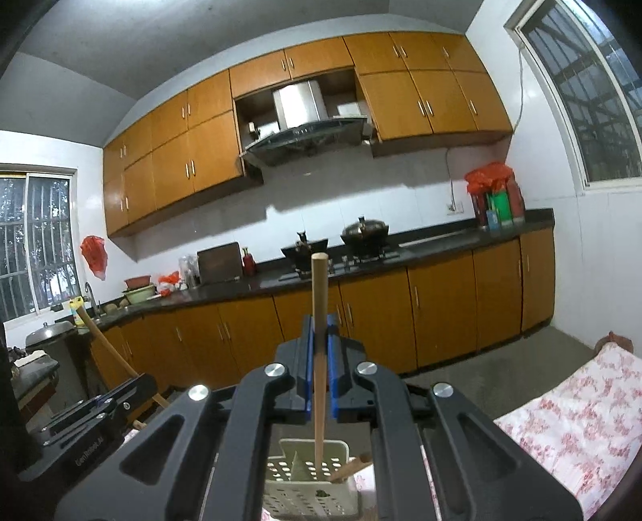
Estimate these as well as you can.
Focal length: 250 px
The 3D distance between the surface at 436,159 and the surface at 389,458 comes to 2.09 meters.
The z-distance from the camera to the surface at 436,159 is 1.70 meters.
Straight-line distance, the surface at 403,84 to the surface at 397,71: 0.12 meters.
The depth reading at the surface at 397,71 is 1.30 meters.
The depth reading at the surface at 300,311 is 1.37 meters.
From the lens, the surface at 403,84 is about 1.31 meters away.
